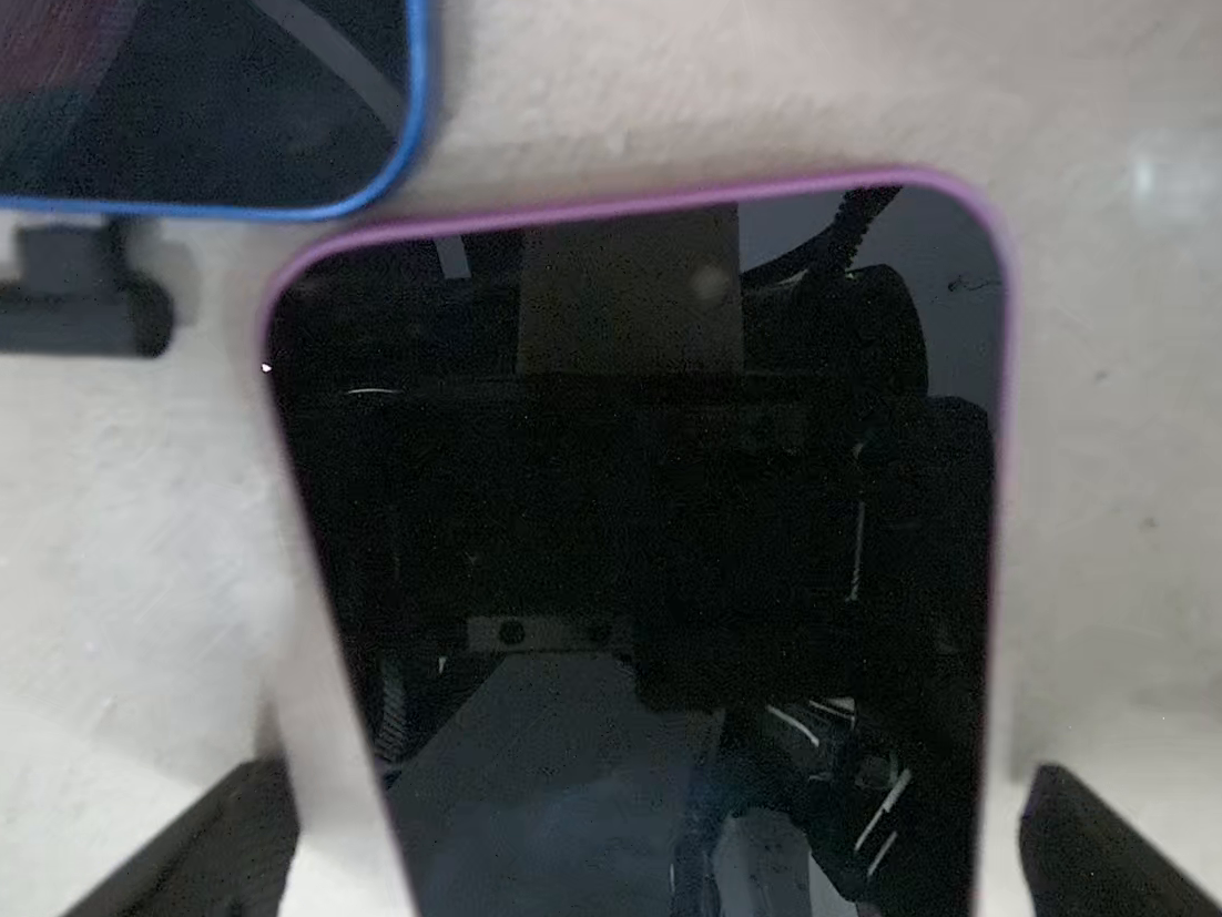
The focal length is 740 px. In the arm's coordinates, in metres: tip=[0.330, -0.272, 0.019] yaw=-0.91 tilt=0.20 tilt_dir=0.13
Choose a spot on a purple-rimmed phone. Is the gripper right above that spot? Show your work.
Purple-rimmed phone: at (640, 423)
Spot straight below the gripper: (669, 797)
Error right in the picture: about -0.004 m
Error up in the picture: about 0.049 m
Picture right, in the arm's axes = (cos(yaw), sin(yaw)) = (cos(-0.91), sin(-0.91)) = (0.614, -0.790)
Picture up, in the arm's axes = (-sin(yaw), cos(yaw)) = (0.790, 0.614)
Move = error right * picture right + error up * picture up = -0.004 * (0.614, -0.790) + 0.049 * (0.790, 0.614) = (0.036, 0.033) m
Goal = tip + move = (0.330, -0.272) + (0.036, 0.033) = (0.366, -0.239) m
Length of the move = sqrt(0.036^2 + 0.033^2) = 0.049 m
Lined up (within 0.02 m)? 0.049 >= 0.02, so no
